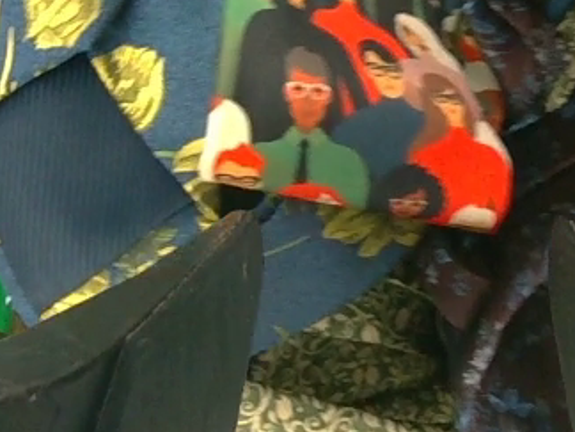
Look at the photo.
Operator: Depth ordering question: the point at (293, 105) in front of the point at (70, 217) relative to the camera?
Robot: Yes.
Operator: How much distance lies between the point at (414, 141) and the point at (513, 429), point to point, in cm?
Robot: 9.0 centimeters.
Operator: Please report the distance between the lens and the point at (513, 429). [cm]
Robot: 20.8 centimeters.
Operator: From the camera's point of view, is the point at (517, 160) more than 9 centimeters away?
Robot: Yes.
